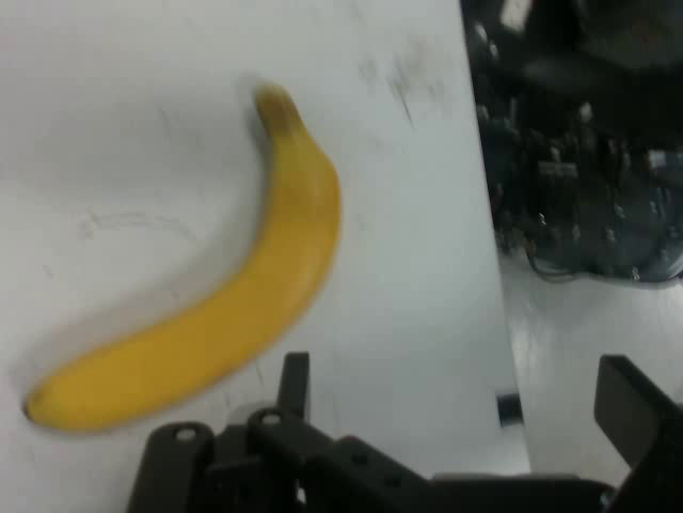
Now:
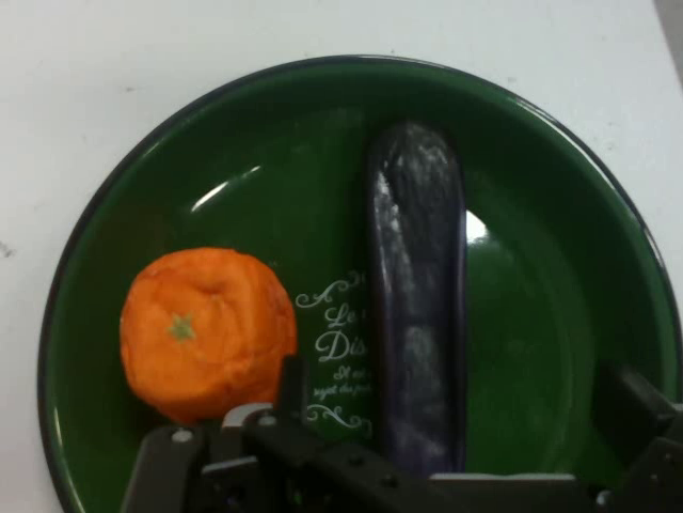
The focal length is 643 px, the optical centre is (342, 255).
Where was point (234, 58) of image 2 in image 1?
out of view
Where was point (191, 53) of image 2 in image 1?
out of view
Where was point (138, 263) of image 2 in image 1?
out of view
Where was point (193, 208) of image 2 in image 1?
out of view
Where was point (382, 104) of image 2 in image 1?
out of view
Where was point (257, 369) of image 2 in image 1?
out of view
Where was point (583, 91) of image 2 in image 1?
out of view
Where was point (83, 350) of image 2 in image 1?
out of view
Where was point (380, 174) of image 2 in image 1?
out of view
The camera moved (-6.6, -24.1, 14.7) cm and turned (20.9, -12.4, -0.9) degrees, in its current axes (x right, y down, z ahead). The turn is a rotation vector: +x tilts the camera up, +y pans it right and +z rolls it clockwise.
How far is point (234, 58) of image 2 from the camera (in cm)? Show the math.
Match in image 1: out of view, so can't triangulate
Depth by eye ≈ 27.9 cm
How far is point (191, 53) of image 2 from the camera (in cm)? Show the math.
Match in image 1: out of view, so can't triangulate
Depth by eye ≈ 28.0 cm
